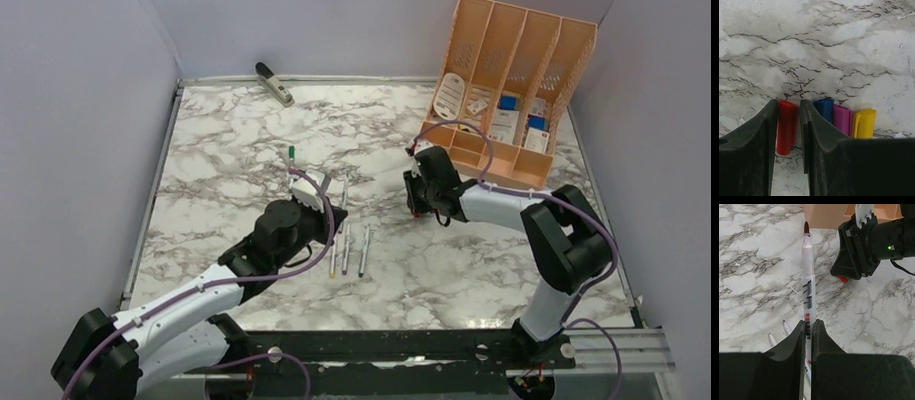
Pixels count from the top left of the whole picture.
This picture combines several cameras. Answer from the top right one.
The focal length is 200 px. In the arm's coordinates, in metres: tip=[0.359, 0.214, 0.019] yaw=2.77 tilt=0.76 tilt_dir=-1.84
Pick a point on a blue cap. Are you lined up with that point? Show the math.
Blue cap: at (825, 108)
Where the gripper would land if it went straight down: (789, 103)
Offset right in the image ≈ 0.027 m
Offset up in the image ≈ -0.002 m
Image right, in the arm's axes = (cos(yaw), sin(yaw)) = (cos(2.77), sin(2.77)) = (-0.932, 0.363)
Image up, in the arm's axes = (-sin(yaw), cos(yaw)) = (-0.363, -0.932)
Move = offset right × image right + offset up × image up = 0.027 × (-0.932, 0.363) + (-0.002) × (-0.363, -0.932) = (-0.024, 0.012) m
Goal = tip + move = (0.359, 0.214) + (-0.024, 0.012) = (0.335, 0.226) m
Distance to move = √((-0.024)² + 0.012²) = 0.027 m
Lined up (within 0.02 m)? 0.027 ≥ 0.02, so no
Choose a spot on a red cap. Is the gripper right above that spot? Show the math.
Red cap: at (786, 125)
Where the gripper would land if it went straight down: (789, 103)
Offset right in the image ≈ -0.002 m
Offset up in the image ≈ -0.017 m
Image right, in the arm's axes = (cos(yaw), sin(yaw)) = (cos(2.77), sin(2.77)) = (-0.932, 0.363)
Image up, in the arm's axes = (-sin(yaw), cos(yaw)) = (-0.363, -0.932)
Move = offset right × image right + offset up × image up = -0.002 × (-0.932, 0.363) + (-0.017) × (-0.363, -0.932) = (0.008, 0.015) m
Goal = tip + move = (0.359, 0.214) + (0.008, 0.015) = (0.367, 0.229) m
Distance to move = √(0.008² + 0.015²) = 0.017 m
Lined up (within 0.02 m)? 0.017 < 0.02, so yes
